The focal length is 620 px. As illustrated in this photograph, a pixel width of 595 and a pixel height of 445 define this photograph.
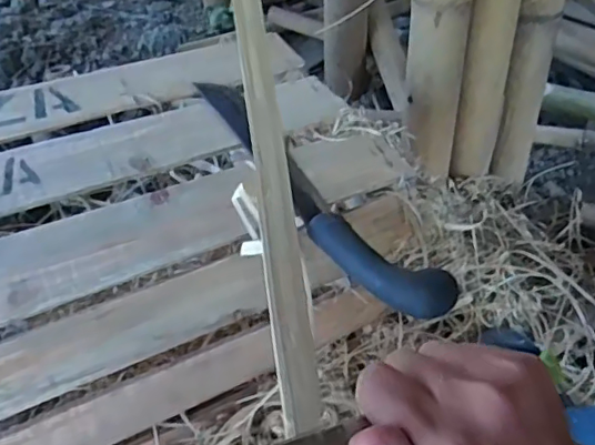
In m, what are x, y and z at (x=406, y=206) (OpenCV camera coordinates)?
(0.112, -0.016, 0.629)

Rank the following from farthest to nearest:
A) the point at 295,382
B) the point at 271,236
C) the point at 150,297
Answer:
1. the point at 150,297
2. the point at 271,236
3. the point at 295,382

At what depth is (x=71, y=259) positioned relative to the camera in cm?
53.9

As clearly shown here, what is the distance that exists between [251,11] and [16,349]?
344 mm

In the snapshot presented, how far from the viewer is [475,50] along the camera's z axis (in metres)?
0.888

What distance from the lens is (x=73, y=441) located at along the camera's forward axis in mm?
609

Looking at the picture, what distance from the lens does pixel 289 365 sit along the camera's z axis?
0.804 feet

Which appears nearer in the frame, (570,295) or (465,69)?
(570,295)

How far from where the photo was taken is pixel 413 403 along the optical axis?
9.46 inches

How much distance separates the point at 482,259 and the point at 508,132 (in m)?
0.311

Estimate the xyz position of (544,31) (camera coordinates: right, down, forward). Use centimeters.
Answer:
(37.3, -28.8, 91.7)

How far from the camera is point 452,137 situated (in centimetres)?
97.0

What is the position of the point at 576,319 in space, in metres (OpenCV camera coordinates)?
(0.354, 0.122, 0.777)

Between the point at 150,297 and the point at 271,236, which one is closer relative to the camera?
the point at 271,236

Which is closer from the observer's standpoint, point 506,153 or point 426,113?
point 426,113

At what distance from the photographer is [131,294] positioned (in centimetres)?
53.7

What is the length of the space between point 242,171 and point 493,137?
553 millimetres

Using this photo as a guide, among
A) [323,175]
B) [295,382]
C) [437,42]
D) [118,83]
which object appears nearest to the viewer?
[295,382]

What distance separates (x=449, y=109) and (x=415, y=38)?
0.129 meters

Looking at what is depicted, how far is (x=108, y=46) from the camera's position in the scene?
149.2 centimetres

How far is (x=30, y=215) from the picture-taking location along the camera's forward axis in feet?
3.699

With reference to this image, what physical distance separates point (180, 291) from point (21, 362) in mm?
138

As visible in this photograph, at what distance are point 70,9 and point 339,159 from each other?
4.076 ft
